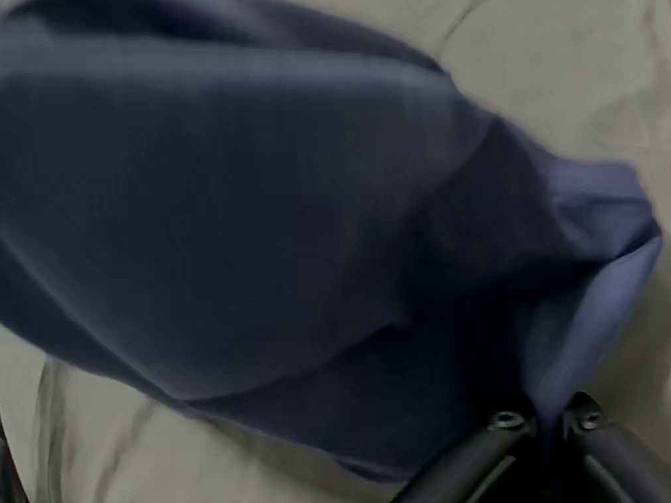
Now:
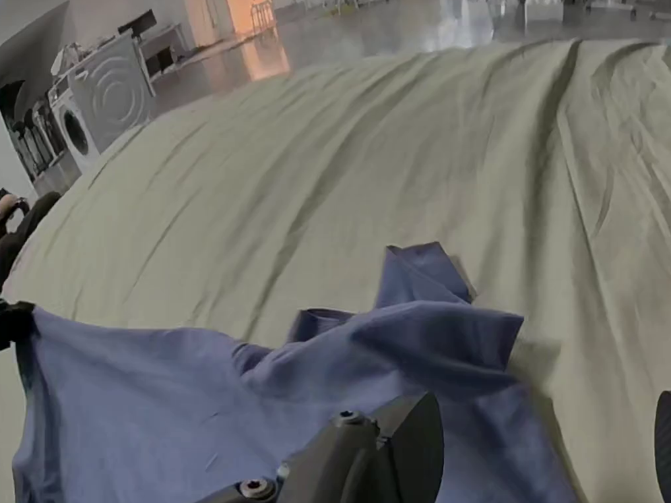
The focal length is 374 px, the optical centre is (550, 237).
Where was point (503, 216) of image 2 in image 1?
[652, 4]
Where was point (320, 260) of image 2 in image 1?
[511, 7]
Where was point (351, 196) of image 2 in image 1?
out of view
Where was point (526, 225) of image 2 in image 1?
[670, 10]
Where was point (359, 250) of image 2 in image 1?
[545, 4]
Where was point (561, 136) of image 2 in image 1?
out of view
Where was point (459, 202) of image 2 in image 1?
out of view
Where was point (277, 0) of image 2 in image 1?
out of view
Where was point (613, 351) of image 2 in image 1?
out of view
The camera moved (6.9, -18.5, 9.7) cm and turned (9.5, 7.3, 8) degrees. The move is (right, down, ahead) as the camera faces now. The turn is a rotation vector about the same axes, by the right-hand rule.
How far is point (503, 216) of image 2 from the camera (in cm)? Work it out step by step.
In image 1: (652, 4)
Lens distortion: too large to triangulate
Estimated depth ≈ 29.6 cm
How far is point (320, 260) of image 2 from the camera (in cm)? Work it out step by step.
In image 1: (511, 7)
Lens distortion: too large to triangulate
Estimated depth ≈ 26.1 cm
